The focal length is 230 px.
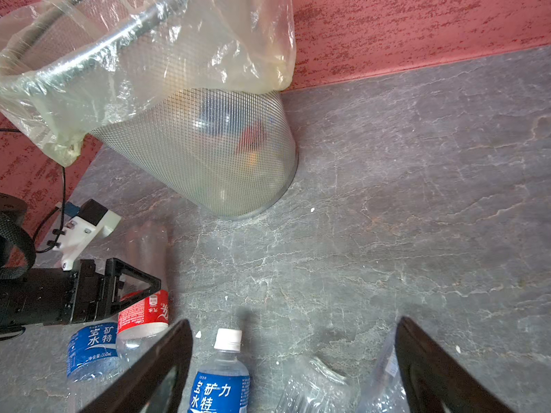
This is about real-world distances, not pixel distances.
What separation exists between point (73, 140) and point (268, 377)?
315 millimetres

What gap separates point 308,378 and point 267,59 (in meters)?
0.33

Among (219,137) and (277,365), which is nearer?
(219,137)

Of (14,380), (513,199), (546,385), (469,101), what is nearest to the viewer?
(546,385)

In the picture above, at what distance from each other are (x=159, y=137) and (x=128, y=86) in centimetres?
6.7

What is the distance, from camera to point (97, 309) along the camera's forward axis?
0.31 meters

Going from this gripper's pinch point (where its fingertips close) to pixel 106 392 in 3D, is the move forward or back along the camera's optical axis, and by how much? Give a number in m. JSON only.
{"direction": "back", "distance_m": 0.029}

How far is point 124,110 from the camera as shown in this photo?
186 mm

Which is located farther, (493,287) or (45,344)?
(45,344)

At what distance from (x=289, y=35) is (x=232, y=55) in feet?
0.24

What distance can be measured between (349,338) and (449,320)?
11.3 centimetres

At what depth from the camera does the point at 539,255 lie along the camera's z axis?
242 mm

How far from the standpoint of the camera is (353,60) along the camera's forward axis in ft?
1.50

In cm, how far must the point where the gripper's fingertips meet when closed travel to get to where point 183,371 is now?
4.2

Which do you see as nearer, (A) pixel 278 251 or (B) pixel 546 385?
(B) pixel 546 385

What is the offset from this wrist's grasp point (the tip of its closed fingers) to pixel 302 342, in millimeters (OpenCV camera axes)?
(30, 112, 199)

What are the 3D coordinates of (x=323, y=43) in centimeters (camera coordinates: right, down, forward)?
(9.5, -30.0, 44.2)

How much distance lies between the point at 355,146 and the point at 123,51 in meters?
0.34

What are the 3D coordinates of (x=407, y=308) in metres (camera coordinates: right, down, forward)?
(0.157, 0.113, 0.268)

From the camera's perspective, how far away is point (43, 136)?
224 mm

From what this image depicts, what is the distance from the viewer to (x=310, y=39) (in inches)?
17.35

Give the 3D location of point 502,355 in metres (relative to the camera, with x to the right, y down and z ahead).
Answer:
(0.229, 0.141, 0.222)

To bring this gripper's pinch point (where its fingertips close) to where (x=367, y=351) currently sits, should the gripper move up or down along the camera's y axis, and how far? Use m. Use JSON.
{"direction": "down", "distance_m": 0.109}

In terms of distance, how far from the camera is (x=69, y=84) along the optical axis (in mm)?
175

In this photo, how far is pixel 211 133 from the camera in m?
0.26

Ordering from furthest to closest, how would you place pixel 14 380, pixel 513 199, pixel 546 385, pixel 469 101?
1. pixel 14 380
2. pixel 469 101
3. pixel 513 199
4. pixel 546 385

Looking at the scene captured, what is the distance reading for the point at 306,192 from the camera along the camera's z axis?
15.30 inches
